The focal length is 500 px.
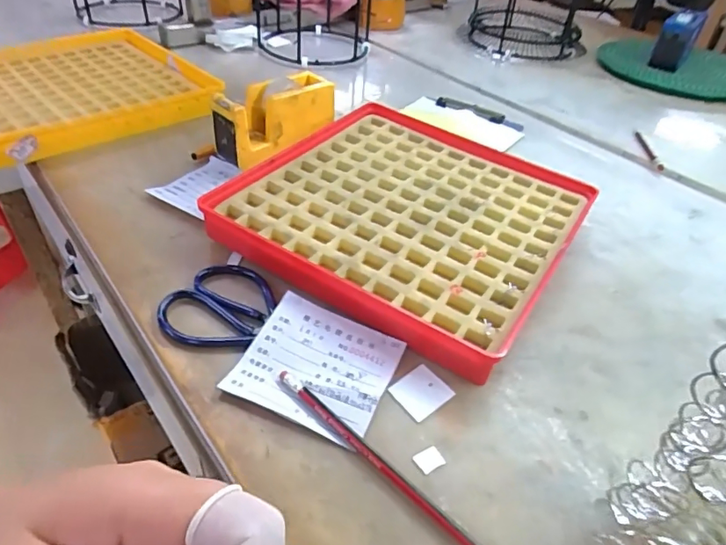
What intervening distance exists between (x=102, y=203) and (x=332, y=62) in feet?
1.417

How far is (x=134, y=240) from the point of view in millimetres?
434

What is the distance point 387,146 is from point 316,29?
451 millimetres

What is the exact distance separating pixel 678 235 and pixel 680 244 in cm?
2.1

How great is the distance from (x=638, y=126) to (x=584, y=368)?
1.501 feet

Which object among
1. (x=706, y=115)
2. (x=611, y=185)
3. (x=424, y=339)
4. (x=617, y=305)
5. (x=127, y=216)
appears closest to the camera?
(x=424, y=339)

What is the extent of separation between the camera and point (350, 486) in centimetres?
27.8

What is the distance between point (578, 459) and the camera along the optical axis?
30.3 centimetres

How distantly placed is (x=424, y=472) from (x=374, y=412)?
46 millimetres

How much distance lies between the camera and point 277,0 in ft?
2.703

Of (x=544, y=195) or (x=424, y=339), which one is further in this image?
(x=544, y=195)

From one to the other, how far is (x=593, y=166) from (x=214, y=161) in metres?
0.435

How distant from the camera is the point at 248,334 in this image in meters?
0.349

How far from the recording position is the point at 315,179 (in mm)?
463

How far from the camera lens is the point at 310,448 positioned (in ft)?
0.962

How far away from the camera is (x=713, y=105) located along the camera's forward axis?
0.741 m

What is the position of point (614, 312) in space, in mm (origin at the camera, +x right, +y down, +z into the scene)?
(204, 32, 406)

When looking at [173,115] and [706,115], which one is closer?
[173,115]

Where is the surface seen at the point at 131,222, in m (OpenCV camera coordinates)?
(-0.210, -0.045, 0.453)

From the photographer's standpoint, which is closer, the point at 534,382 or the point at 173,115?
the point at 534,382

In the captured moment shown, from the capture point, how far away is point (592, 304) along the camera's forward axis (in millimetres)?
409

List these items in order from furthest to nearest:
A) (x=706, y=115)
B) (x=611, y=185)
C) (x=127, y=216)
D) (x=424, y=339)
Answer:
(x=706, y=115)
(x=611, y=185)
(x=127, y=216)
(x=424, y=339)

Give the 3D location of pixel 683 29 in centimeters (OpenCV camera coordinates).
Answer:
(50.5, -38.3, 78.8)
